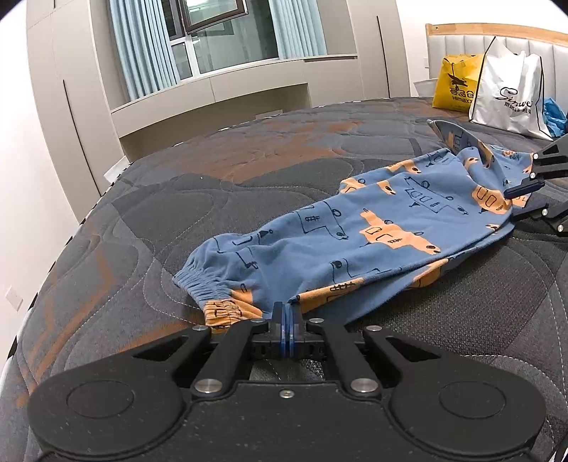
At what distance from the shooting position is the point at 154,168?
79.5 centimetres

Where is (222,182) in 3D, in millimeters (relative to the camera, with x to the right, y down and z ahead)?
(-128, -122, 494)

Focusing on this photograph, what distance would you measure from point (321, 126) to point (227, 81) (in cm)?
107.1

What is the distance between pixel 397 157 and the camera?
17.83 inches

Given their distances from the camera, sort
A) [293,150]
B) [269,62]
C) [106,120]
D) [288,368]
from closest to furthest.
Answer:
[288,368] → [293,150] → [106,120] → [269,62]

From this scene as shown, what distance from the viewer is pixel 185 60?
178.6cm

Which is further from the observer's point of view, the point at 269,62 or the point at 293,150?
the point at 269,62

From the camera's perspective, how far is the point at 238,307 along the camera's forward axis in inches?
6.41

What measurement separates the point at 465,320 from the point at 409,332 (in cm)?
4.6

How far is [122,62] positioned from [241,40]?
116.0cm

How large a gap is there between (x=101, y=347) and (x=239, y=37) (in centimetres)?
275.7

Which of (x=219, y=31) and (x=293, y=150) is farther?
(x=219, y=31)

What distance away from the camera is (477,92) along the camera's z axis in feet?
2.079

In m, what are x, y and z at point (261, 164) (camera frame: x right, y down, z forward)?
(-0.057, -0.173, 0.550)

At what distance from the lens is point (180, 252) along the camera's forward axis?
30.7 cm

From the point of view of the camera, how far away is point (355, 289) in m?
0.173

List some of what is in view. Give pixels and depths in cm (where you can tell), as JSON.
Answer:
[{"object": "yellow bag", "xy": [454, 85], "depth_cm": 77.0}, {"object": "white bag", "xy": [508, 92]}, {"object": "elastic cuffs", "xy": [199, 281], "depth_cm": 18.9}]

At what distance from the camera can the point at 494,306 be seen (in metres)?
0.155
